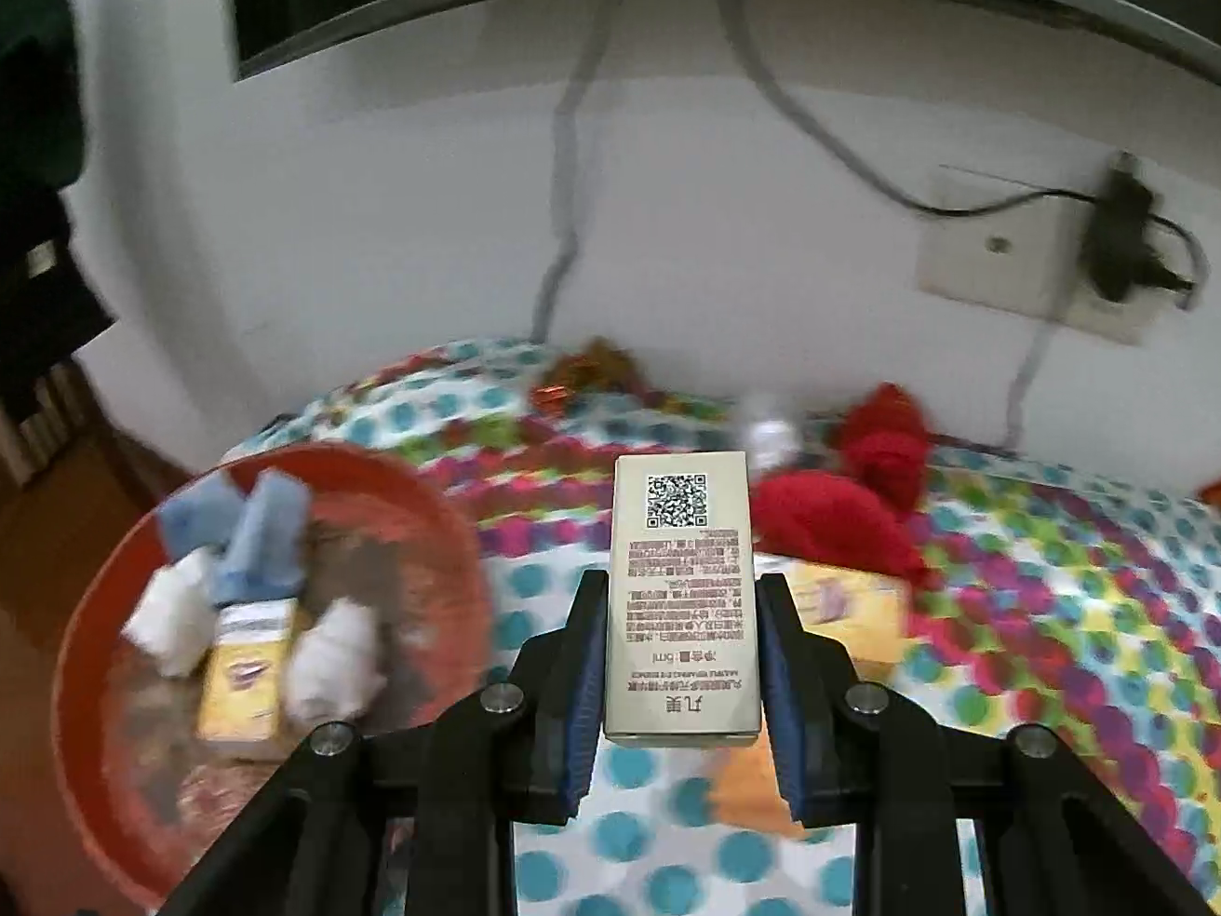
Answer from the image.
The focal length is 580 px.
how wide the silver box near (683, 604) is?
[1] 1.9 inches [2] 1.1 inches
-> 2
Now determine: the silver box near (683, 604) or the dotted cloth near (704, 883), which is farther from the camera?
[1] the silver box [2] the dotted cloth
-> 2
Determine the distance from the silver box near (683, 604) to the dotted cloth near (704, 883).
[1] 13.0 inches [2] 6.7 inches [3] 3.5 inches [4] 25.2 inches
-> 2
